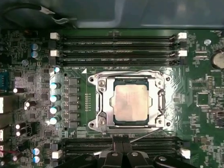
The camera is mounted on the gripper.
### Based on this photo, what's the distance between the surface at <95, 54> and the cpu cover @ <157, 88> in inches? Leave out the unit.
3.4

### Based on this photo, what's the distance between the surface at <166, 158> and the surface at <23, 52> in inches? Leave out the unit.
7.5

### Based on this photo, what's the distance between the surface at <13, 112> and the surface at <202, 40> in inches? Leave out the unit.
9.9

### Based on this photo, what's the distance between the surface at <107, 62> and the surface at <123, 99> in inches? Leave out the unit.
1.9

